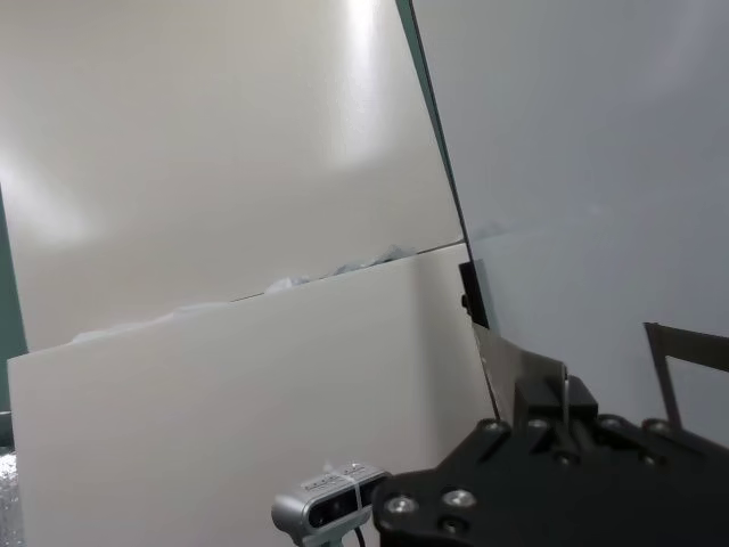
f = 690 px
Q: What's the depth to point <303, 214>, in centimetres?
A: 120.8
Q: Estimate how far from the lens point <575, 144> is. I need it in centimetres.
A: 42.1
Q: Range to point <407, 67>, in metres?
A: 1.238
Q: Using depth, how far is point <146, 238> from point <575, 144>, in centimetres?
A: 97.6
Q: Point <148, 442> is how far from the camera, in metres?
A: 1.053
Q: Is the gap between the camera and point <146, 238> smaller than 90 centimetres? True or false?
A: False.
